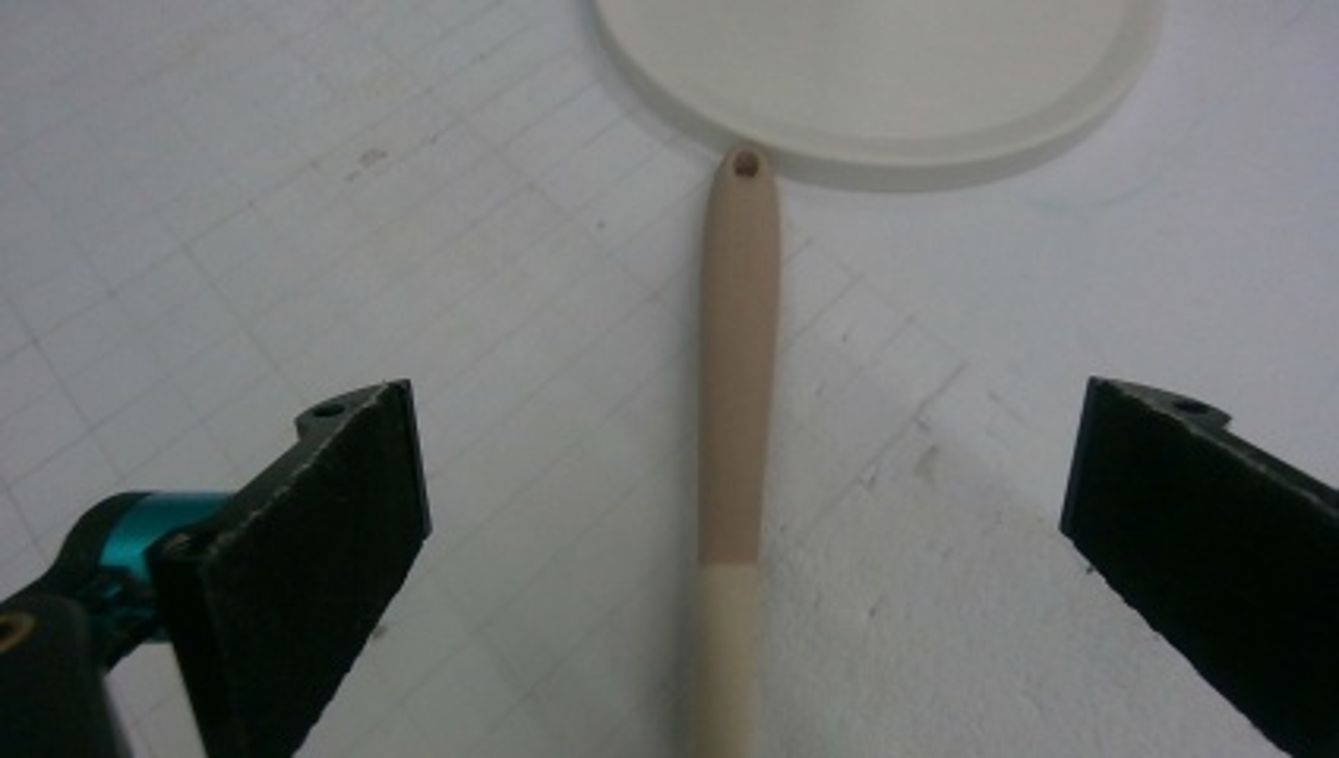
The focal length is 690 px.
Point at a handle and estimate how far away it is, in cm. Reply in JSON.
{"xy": [743, 415], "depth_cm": 17.5}
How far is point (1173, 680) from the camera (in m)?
0.16
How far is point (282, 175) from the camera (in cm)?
22.2
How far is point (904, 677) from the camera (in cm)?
15.9
